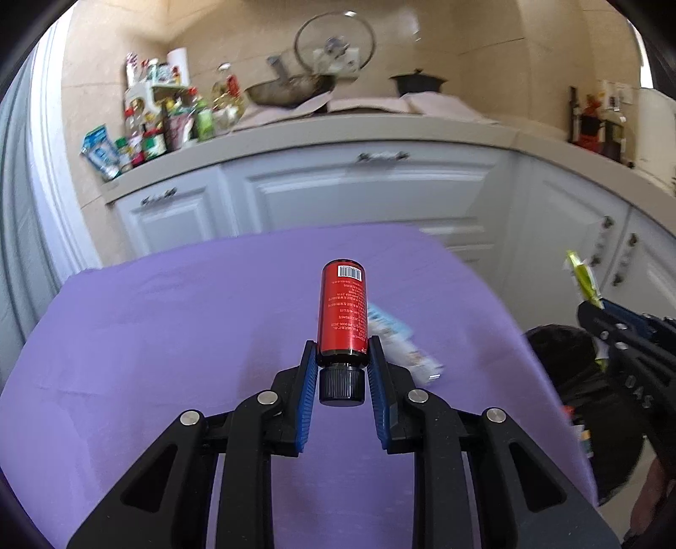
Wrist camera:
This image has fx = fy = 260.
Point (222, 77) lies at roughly 59.0 centimetres from the camera.
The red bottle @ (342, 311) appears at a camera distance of 11.9 centimetres.
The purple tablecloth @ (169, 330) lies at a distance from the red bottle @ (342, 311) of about 22.8 centimetres.
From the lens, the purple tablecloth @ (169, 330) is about 23.8 centimetres away.
